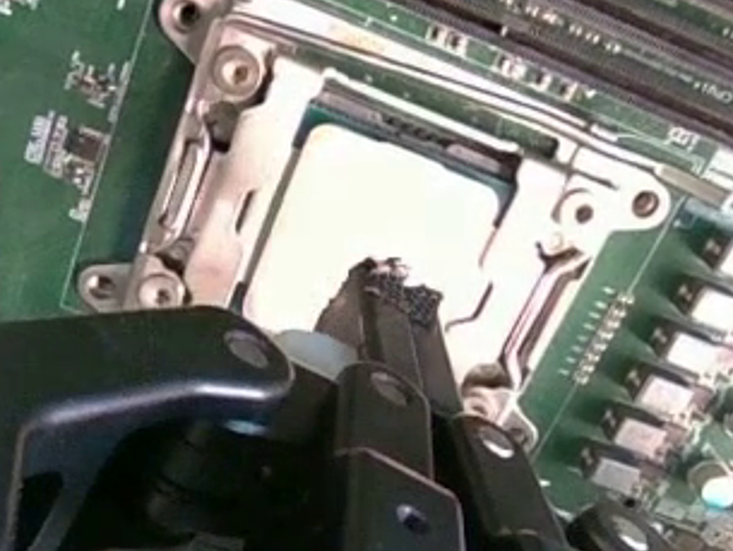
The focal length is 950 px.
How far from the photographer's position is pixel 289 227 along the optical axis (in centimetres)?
18.3

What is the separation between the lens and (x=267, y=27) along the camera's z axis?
17.5 cm

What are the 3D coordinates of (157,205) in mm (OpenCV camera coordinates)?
(-40, -13, 184)

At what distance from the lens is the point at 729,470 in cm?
21.1

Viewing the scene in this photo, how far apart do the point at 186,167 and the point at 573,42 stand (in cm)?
7.4

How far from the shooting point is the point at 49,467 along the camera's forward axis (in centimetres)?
8.9

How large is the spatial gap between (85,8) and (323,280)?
0.217ft

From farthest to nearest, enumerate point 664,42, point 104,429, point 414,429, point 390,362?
point 664,42 > point 390,362 > point 414,429 > point 104,429

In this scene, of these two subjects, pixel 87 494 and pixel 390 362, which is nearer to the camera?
pixel 87 494

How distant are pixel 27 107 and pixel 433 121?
3.03 inches

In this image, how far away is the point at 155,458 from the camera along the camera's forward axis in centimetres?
10.5

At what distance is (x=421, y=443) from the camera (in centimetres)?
11.3

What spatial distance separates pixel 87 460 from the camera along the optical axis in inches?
3.69

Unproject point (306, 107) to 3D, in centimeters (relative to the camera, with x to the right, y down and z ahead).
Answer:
(-1.1, -3.0, 17.7)

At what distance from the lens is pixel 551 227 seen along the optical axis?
0.617 ft

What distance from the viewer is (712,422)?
0.21 meters

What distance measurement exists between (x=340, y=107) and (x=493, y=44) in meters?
0.03

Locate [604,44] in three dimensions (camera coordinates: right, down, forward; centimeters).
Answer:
(4.2, -4.1, 17.8)

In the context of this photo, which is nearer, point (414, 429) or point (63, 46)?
point (414, 429)

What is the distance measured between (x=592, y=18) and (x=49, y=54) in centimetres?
9.9

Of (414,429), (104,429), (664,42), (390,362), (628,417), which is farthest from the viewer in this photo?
(628,417)

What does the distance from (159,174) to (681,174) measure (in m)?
0.10

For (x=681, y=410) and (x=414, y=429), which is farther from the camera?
(x=681, y=410)
